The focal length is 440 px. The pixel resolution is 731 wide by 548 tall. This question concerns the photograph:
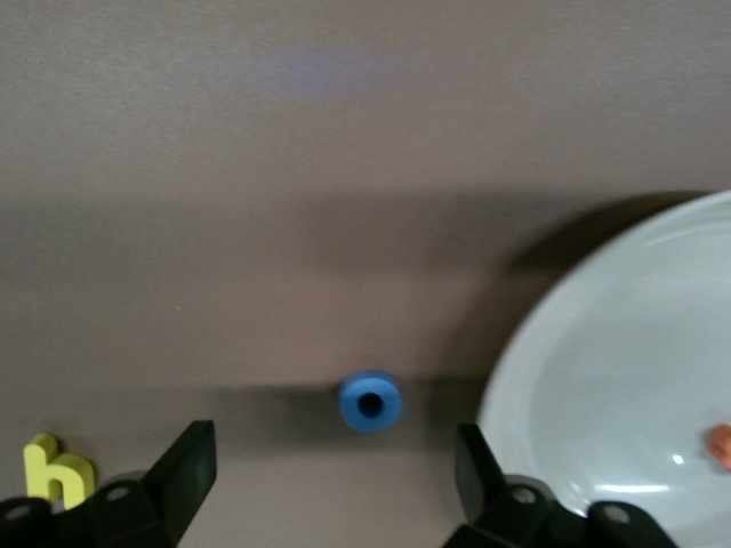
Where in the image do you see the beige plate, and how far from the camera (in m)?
(617,378), 0.181 m

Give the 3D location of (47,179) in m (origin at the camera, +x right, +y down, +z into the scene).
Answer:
(-0.115, -0.034, 0.156)

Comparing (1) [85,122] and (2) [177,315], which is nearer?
(1) [85,122]

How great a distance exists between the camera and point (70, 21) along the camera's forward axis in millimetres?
143

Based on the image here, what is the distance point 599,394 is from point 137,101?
8.22 inches

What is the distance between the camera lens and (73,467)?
0.602ft

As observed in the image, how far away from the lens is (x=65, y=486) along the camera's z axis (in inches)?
7.25

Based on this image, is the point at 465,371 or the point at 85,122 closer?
the point at 85,122

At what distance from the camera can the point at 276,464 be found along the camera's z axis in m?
0.192

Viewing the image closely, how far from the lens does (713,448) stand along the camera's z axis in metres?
0.189

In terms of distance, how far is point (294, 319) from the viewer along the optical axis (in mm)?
173

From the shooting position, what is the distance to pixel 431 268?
0.169 metres

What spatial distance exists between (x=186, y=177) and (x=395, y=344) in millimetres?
100

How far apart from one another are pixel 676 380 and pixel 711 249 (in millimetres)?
56

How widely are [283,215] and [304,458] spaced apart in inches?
4.17

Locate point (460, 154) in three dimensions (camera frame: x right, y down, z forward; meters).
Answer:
(0.033, -0.043, 0.157)

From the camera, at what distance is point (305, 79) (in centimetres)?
14.9
